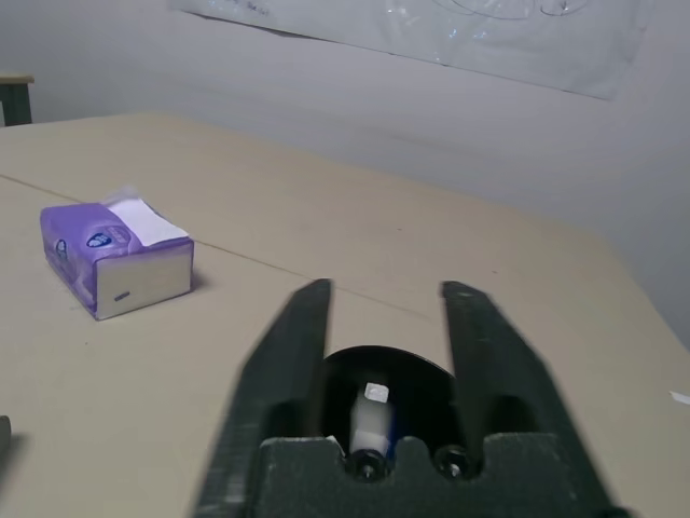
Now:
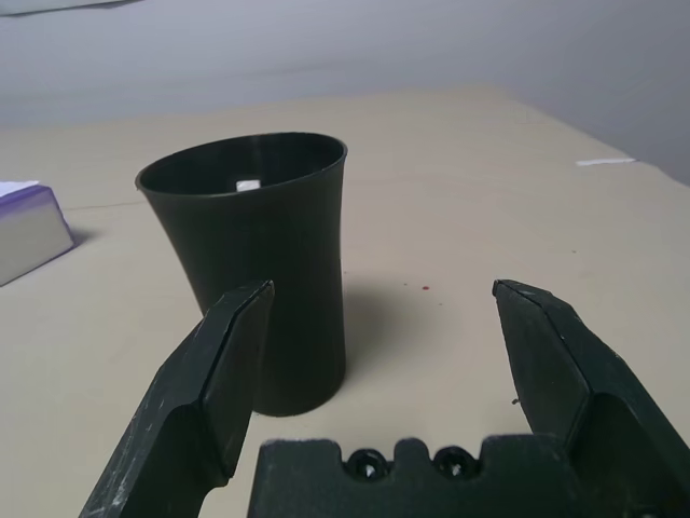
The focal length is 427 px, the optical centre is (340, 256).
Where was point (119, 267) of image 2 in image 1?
[223, 335]
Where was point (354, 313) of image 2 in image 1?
hidden
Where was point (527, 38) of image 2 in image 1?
[653, 196]
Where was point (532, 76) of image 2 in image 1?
[644, 231]
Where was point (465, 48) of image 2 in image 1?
[586, 182]
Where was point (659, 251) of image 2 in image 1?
out of view
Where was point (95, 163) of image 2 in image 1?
[221, 188]
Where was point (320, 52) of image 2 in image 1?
[447, 136]
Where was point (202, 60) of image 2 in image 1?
[338, 105]
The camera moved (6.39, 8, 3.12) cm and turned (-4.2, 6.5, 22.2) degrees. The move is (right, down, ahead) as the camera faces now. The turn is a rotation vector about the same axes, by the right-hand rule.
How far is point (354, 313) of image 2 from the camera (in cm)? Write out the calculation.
Match in image 1: hidden, so can't triangulate
Estimated depth ≈ 26.2 cm
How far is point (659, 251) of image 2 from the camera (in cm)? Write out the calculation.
Match in image 1: out of view, so can't triangulate
Estimated depth ≈ 28.8 cm
